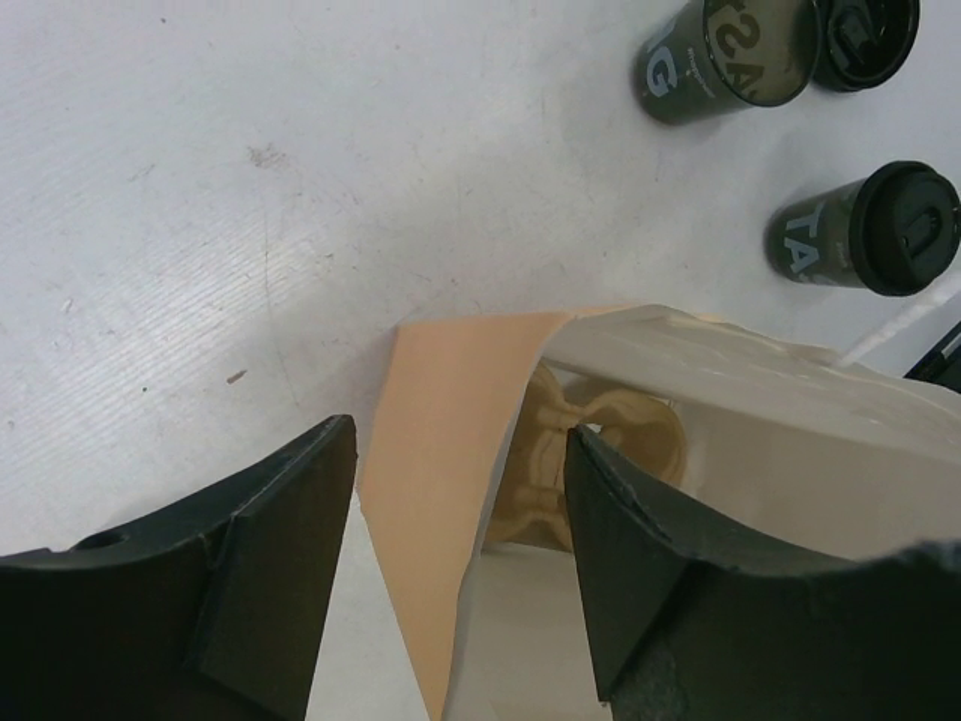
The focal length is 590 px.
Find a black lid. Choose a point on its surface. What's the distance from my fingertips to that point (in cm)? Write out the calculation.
Where the fingertips would meet: at (457, 435), depth ≈ 14.9 cm
Black lid: at (906, 229), depth ≈ 38.2 cm
Ahead = object depth − fingertip depth = 38.2 − 14.9 = 23.3 cm
Right of the fingertips ≈ 28.6 cm
Down from the fingertips ≈ -10.8 cm
Distance = √(ahead² + right² + down²) = √(23.3² + 28.6² + (-10.8)²) = 38.4 cm
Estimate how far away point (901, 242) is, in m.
0.382
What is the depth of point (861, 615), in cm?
3.8
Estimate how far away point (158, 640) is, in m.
0.061
